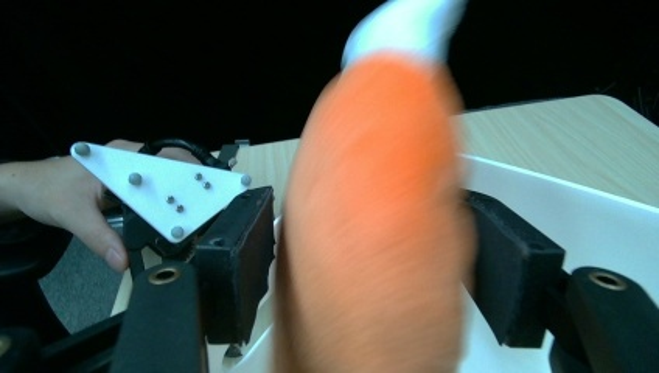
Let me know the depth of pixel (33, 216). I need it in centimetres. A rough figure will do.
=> 25 cm
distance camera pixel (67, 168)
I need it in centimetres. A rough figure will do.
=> 25 cm
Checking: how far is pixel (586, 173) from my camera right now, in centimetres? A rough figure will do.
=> 36 cm
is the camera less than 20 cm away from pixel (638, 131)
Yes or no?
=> no
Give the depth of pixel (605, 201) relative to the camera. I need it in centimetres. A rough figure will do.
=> 15 cm
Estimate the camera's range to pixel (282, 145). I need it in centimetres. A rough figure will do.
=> 44 cm
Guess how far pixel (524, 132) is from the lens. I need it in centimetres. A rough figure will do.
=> 41 cm
